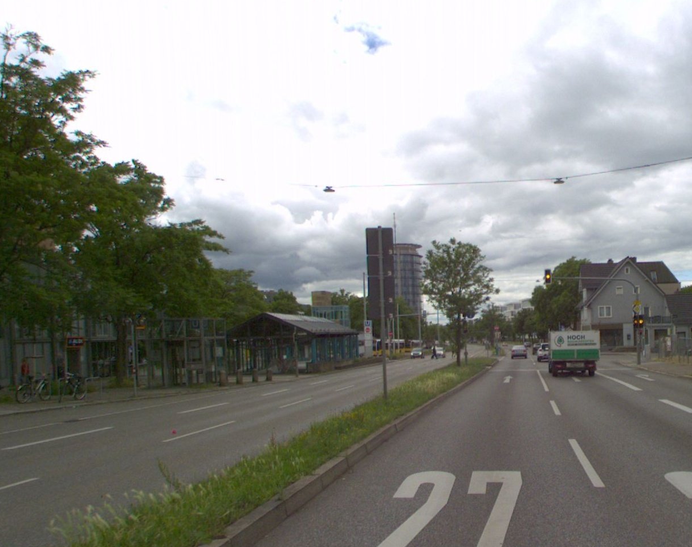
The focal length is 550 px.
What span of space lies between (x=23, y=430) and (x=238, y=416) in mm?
5311

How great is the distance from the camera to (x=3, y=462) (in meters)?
10.3

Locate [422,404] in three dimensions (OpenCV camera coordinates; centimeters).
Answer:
(183, 300, 1271)

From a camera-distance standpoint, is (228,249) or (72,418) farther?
(228,249)

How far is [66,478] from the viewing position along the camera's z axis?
8.30 m

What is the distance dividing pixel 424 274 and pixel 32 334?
20665 millimetres

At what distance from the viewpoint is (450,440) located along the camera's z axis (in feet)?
27.8

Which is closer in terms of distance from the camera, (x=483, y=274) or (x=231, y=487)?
(x=231, y=487)

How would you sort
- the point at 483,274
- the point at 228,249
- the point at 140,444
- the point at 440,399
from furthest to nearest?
the point at 228,249 → the point at 483,274 → the point at 440,399 → the point at 140,444

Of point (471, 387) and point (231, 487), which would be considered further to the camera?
point (471, 387)

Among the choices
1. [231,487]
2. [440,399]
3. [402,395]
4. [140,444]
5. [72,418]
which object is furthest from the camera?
[72,418]

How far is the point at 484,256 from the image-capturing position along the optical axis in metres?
30.6

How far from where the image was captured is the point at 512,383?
67.5ft

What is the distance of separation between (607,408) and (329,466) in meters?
8.15

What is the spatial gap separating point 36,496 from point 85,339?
4091 centimetres

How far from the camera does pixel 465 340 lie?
35267 millimetres

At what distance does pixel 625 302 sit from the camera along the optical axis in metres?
64.4

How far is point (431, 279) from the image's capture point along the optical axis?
30752 millimetres

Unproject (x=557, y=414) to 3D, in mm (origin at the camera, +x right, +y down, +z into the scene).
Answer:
(4490, 2918, 10900)

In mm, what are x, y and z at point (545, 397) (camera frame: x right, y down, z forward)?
(5584, 3372, 14443)

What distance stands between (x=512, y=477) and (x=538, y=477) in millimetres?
293

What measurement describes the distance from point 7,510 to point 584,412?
32.1ft

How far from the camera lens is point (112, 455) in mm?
10160
